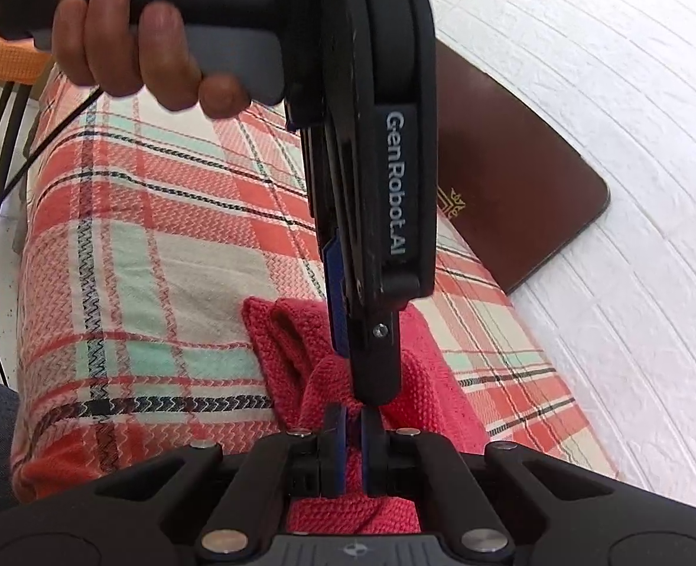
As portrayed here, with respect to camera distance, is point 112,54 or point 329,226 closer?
point 112,54

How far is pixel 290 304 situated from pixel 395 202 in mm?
136

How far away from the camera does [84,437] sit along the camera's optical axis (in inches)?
4.99

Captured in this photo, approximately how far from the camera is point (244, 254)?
27.5 centimetres

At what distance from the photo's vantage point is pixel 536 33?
28.05 inches

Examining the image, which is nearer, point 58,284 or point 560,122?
point 58,284

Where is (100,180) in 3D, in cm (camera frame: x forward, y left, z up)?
(22.6, 14.5, 6.2)

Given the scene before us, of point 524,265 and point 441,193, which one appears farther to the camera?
point 441,193

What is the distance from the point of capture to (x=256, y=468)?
3.12 inches

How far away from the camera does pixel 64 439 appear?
0.124m

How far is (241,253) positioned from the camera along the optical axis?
275mm

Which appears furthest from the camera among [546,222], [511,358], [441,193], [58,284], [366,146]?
[441,193]

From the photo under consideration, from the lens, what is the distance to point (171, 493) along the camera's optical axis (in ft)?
0.219

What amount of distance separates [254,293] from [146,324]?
8.2 centimetres

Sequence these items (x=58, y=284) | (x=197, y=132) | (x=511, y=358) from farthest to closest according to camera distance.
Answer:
(x=511, y=358)
(x=197, y=132)
(x=58, y=284)

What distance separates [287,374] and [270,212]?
0.535ft

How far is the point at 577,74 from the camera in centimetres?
65.0

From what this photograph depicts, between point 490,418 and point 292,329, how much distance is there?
217mm

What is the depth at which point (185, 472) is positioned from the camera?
7.6 centimetres

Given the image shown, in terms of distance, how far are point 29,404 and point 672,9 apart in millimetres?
977

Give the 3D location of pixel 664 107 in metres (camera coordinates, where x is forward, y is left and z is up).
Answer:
(0.539, -0.506, 0.292)

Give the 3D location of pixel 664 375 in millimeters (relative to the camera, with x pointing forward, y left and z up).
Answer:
(496, -445, -125)

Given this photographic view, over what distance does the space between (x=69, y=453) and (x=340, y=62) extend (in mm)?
145
